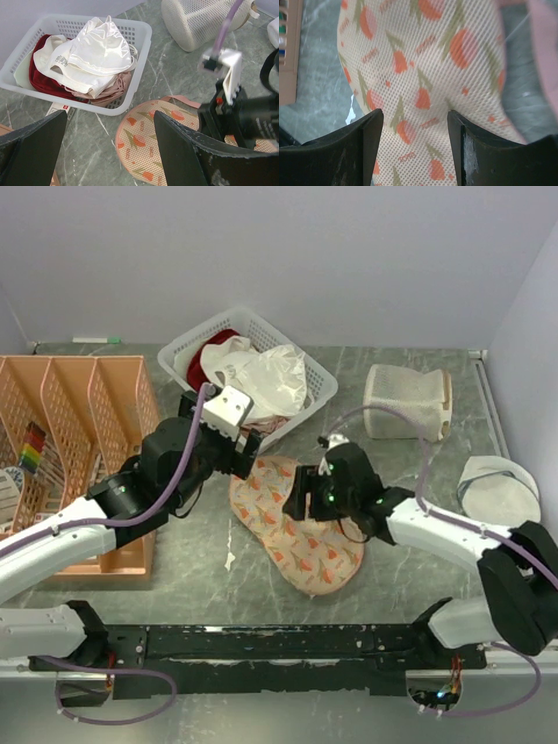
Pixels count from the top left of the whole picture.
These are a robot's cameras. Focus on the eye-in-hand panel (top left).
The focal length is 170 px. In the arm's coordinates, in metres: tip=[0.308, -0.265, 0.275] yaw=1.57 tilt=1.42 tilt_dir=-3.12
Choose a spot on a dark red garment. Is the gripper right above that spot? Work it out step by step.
Dark red garment: pixel (40, 75)
Spot straight below the gripper: (129, 156)
Gap right in the picture ≈ -0.237 m
Gap up in the picture ≈ 0.212 m
Picture right, in the arm's axes = (cos(yaw), sin(yaw)) = (cos(1.57), sin(1.57)) = (0.001, 1.000)
Picture up, in the arm's axes = (-sin(yaw), cos(yaw)) = (-1.000, 0.001)
Move = gap right · picture right + gap up · picture up = -0.237 · (0.001, 1.000) + 0.212 · (-1.000, 0.001) = (-0.212, -0.237) m
Target = tip + move = (0.308, -0.265) + (-0.212, -0.237) = (0.096, -0.502) m
Length of the move = √((-0.212)² + (-0.237)²) = 0.318 m
Lined up (within 0.02 m)? 0.318 ≥ 0.02, so no
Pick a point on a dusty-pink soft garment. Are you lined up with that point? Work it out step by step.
Dusty-pink soft garment: pixel (117, 87)
Spot straight below the gripper: (129, 156)
Gap right in the picture ≈ -0.024 m
Gap up in the picture ≈ 0.160 m
Picture right, in the arm's axes = (cos(yaw), sin(yaw)) = (cos(1.57), sin(1.57)) = (0.001, 1.000)
Picture up, in the arm's axes = (-sin(yaw), cos(yaw)) = (-1.000, 0.001)
Move = gap right · picture right + gap up · picture up = -0.024 · (0.001, 1.000) + 0.160 · (-1.000, 0.001) = (-0.160, -0.024) m
Target = tip + move = (0.308, -0.265) + (-0.160, -0.024) = (0.148, -0.289) m
Length of the move = √((-0.160)² + (-0.024)²) = 0.162 m
Lined up (within 0.02 m)? 0.162 ≥ 0.02, so no
